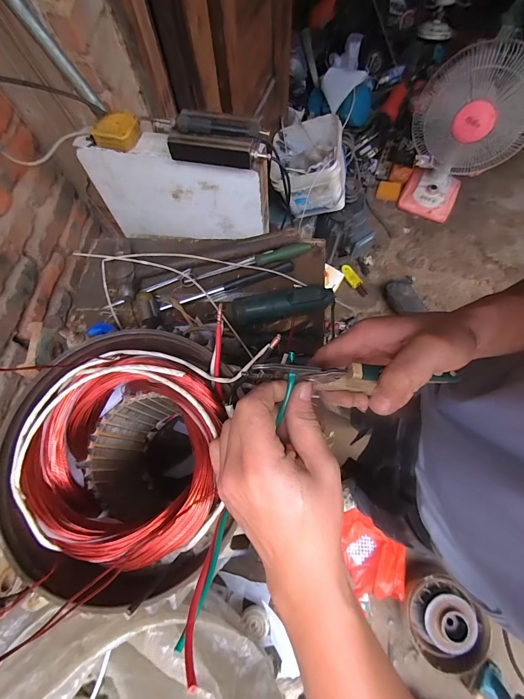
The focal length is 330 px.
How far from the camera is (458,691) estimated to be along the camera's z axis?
104.0 cm

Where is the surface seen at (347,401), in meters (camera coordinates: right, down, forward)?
(0.072, 0.044, 0.273)

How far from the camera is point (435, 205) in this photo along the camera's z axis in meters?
1.491

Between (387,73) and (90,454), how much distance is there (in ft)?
6.510

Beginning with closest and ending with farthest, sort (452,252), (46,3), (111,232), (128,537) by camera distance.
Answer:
1. (128,537)
2. (46,3)
3. (111,232)
4. (452,252)

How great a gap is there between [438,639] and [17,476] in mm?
1325

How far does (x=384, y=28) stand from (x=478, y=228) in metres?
0.987

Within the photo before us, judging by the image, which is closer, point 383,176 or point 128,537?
point 128,537

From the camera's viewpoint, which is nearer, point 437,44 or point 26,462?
point 26,462

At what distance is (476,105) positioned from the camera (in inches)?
42.76

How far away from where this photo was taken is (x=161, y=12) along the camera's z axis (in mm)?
704

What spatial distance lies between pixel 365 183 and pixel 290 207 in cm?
68.0

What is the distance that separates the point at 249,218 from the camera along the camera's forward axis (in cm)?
67.7

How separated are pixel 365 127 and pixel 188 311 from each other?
1.479 meters

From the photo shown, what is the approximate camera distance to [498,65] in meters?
1.015

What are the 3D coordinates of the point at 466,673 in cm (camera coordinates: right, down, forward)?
(63.2, 100.1, 100.8)

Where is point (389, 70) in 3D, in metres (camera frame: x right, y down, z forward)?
(0.597, -1.303, 1.523)

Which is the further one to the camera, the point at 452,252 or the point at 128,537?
the point at 452,252

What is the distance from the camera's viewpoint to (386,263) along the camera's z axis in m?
1.472

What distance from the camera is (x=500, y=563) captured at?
0.244 m

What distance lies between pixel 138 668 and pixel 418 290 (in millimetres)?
1500

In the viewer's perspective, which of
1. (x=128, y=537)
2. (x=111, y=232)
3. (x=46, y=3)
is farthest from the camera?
(x=111, y=232)

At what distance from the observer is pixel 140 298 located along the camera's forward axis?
1.930 ft
